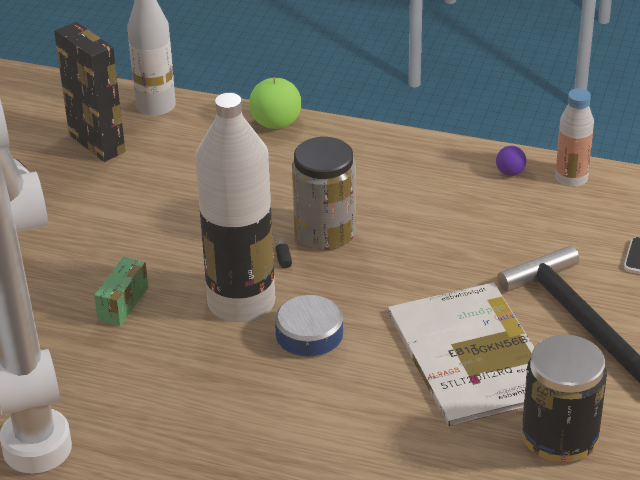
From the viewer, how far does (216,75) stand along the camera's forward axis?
12.489 ft

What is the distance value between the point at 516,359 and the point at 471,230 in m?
0.267

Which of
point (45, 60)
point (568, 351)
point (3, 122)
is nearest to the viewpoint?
point (3, 122)

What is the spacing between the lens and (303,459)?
6.211 feet

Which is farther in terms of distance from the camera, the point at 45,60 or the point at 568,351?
the point at 45,60

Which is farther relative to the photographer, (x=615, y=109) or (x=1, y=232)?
(x=615, y=109)

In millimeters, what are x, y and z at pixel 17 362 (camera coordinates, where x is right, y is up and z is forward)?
(-335, -136, 1807)

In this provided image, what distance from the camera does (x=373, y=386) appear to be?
6.510 ft

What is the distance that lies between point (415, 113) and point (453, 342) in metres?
1.695

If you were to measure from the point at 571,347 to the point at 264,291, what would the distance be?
0.421 metres

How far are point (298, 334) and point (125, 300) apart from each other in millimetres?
234

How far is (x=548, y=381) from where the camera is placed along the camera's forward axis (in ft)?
5.936

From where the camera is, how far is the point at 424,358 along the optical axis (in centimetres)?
200.6

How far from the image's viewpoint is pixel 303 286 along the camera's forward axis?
2.131 meters

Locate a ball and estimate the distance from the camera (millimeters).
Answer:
(511, 160), 2277 millimeters

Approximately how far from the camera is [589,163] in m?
2.279

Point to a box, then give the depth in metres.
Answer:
[121,291], 2.062 metres

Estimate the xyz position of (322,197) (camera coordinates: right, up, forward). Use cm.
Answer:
(0.3, 5.5, 212.4)

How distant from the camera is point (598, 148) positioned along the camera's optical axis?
11.663 ft
